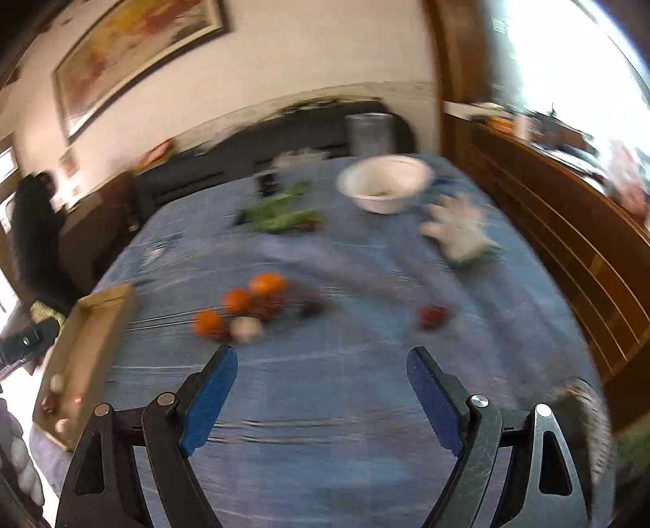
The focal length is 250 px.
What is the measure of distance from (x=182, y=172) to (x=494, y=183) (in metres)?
1.651

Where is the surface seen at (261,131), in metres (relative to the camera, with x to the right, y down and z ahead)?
(-0.339, -0.842, 1.209)

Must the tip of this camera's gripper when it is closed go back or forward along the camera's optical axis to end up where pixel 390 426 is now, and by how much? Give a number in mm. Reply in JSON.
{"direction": "forward", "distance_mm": 44}

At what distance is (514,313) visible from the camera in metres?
0.209

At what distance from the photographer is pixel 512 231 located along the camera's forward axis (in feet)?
1.013

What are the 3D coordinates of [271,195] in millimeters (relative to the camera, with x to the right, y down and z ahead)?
(-117, -199, 552)

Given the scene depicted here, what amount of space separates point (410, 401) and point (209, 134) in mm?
1821

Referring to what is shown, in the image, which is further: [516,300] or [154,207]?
[154,207]

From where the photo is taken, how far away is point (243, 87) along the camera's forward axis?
1.173 m

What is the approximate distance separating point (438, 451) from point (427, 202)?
0.388 metres

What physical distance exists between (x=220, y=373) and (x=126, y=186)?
210.5 centimetres

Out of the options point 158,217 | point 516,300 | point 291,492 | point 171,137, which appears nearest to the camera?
point 291,492

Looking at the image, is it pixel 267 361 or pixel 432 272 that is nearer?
pixel 267 361

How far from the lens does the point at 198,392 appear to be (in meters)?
0.073

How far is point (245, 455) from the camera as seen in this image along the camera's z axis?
6.69 inches

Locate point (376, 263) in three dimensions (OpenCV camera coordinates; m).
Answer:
(0.068, -0.020, 0.303)

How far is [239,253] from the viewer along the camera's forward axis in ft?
1.283

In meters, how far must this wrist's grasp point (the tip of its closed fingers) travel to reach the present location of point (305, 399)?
0.105

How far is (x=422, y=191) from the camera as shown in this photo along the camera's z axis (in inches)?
17.17

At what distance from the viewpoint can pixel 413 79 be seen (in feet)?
3.564

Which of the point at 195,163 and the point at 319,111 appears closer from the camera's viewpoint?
the point at 319,111

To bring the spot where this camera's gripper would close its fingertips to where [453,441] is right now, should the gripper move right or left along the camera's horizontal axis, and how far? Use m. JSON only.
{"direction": "right", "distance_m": 0.042}

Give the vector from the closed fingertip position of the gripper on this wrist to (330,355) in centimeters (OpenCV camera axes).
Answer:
(0.8, 3.7, 10.8)

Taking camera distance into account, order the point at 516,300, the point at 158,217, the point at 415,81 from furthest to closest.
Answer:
the point at 415,81 → the point at 158,217 → the point at 516,300

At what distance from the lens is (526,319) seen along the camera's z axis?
0.198 m

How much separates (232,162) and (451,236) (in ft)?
4.416

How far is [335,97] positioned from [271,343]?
4.941ft
